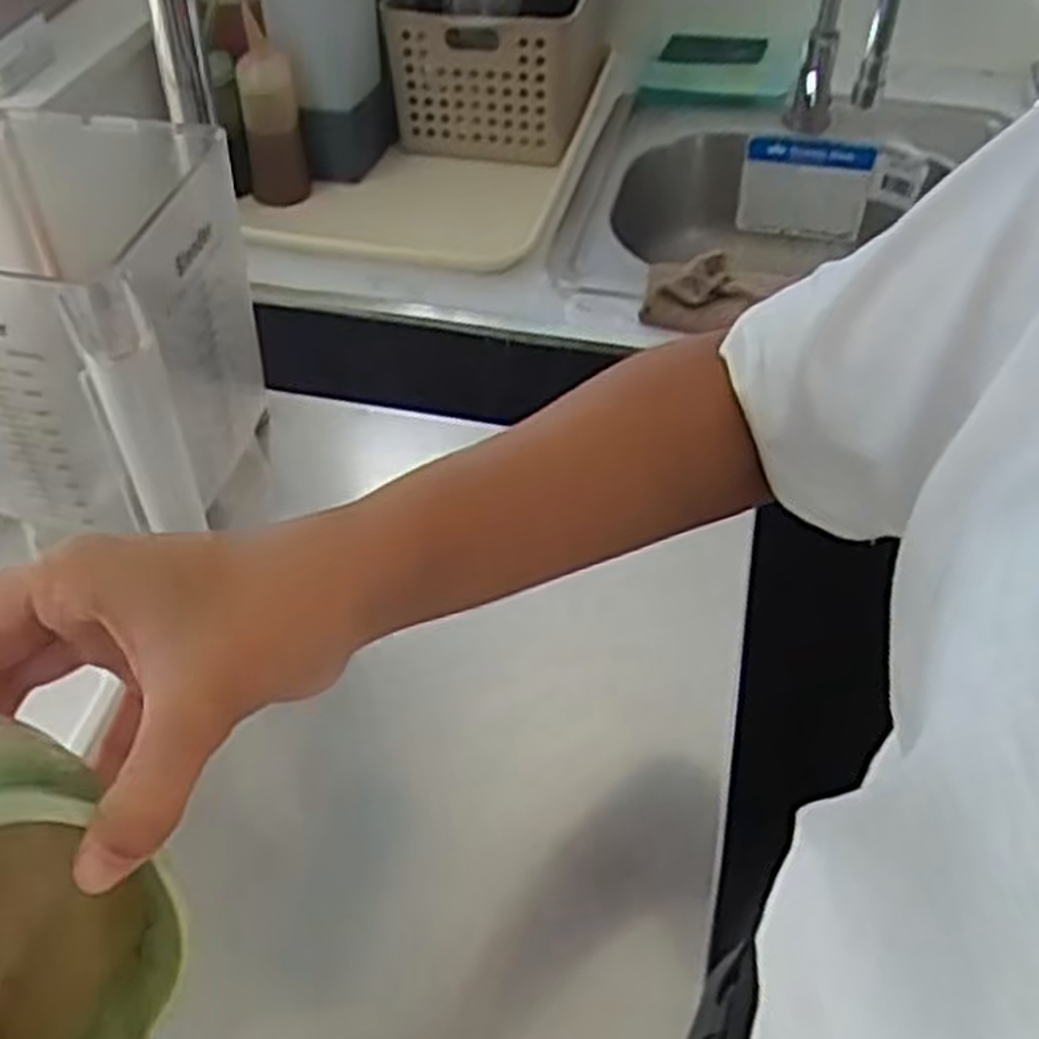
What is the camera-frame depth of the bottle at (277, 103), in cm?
95.6
